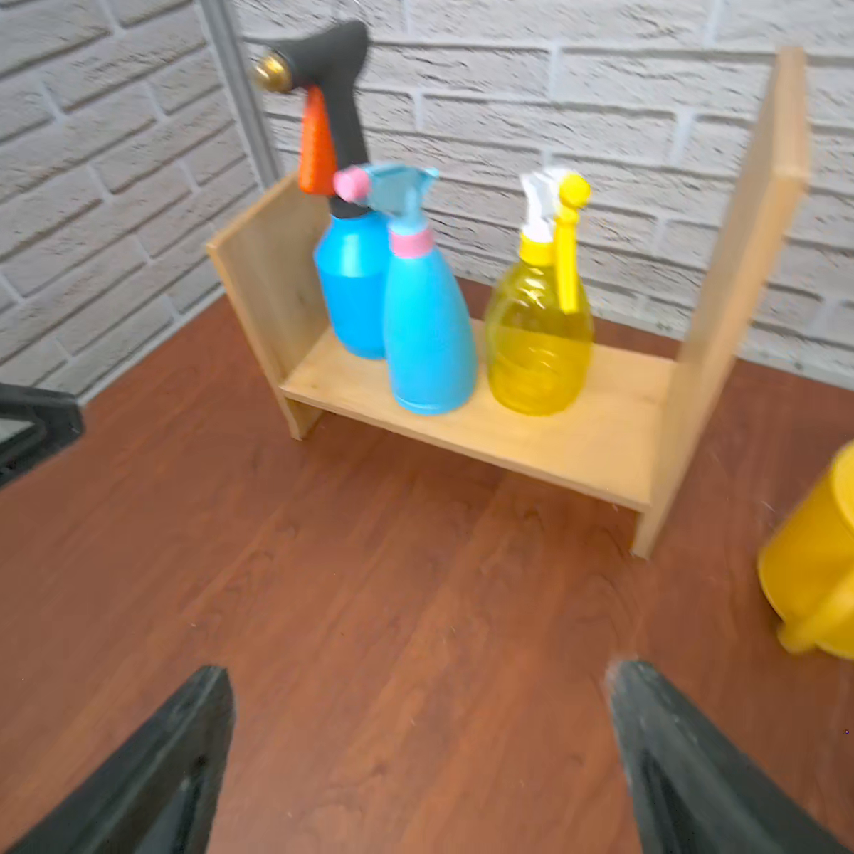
[request] Holding the gripper in place, does the translucent yellow trigger bottle have to shift left to align with it horizontally?
[reply] Yes
[request] After the gripper moves 600mm in its pointing direction, are the fingertips beyond the point level with the blue pump sprayer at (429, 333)?
[reply] Yes
[request] Is the blue pump sprayer misaligned with the gripper's pointing axis by more than 50mm?
[reply] No
